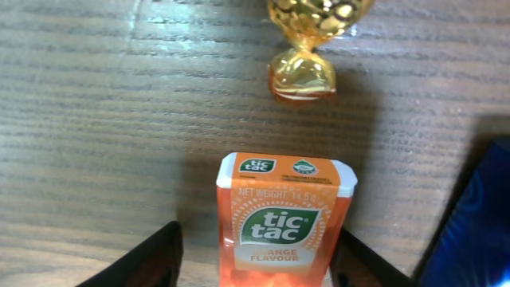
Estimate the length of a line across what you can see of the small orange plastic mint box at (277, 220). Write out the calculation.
True size ≈ 3.5 cm
Opposite edges: (219, 220), (343, 220)
Apparent size = 343 − 219 = 124 px
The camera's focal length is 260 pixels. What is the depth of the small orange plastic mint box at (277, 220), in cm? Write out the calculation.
Distance = focal length × true size / apparent size = 260 × 3.5 / 124 = 7.3 cm
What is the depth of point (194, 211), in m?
0.093
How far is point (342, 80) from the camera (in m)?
0.070
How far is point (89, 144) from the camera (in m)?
0.083
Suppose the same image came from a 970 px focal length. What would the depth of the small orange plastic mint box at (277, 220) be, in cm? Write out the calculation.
Distance = focal length × true size / apparent size = 970 × 3.5 / 124 = 27.4 cm
